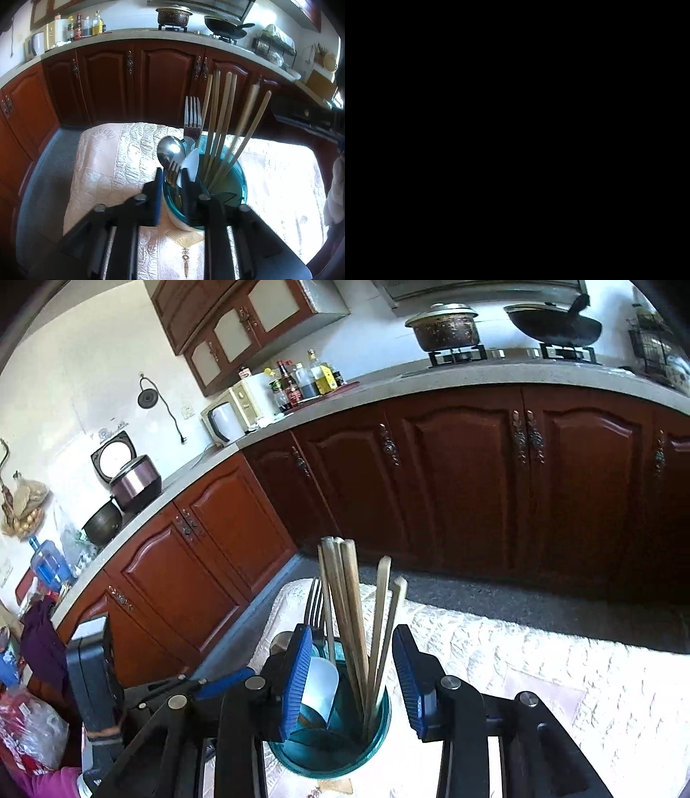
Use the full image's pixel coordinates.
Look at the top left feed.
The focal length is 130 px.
**I want to know how far the teal utensil holder at (x=234, y=183) is from the camera.**
174 millimetres

**Who's farther from the camera here, the large fork at (x=192, y=120) or the small fork at (x=173, y=172)?**
The large fork

**Guess how far the cloth-covered table at (x=112, y=155) is from the lens.**
262 millimetres

**What is the Euclidean distance between the cloth-covered table at (x=112, y=155) and the point at (x=222, y=185)?**
220 millimetres

**Depth check: is the point at (x=242, y=84) in front of the point at (x=217, y=100) from the camera's point of view?**
No

